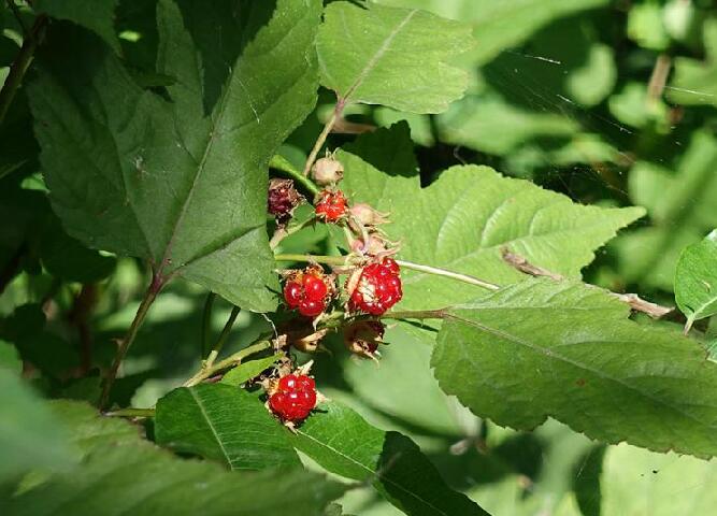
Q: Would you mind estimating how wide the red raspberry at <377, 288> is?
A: 12 mm
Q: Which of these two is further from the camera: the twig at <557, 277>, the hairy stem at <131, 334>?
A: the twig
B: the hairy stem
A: A: the twig
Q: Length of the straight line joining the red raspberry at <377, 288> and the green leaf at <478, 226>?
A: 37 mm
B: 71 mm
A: B: 71 mm
